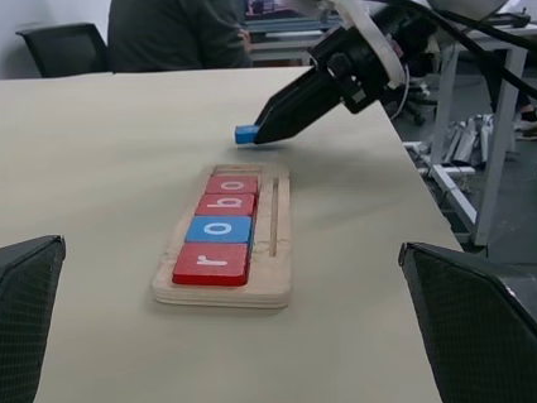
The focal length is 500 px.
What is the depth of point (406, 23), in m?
0.32
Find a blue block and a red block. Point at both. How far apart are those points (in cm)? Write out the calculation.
Blue block: pixel (210, 229), depth ~ 25.1 cm
Red block: pixel (204, 263), depth ~ 22.0 cm
Gap across the image ~ 1.5 cm
Depth gap = 25.1 - 22.0 = 3.1 cm
Distance = sqrt(gap across the image**2 + depth gap**2) = sqrt(1.5**2 + 3.1**2) = 3.4 cm
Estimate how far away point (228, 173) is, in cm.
34.1
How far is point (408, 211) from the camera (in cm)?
28.6
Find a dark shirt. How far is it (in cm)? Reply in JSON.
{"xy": [173, 14], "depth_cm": 103.0}
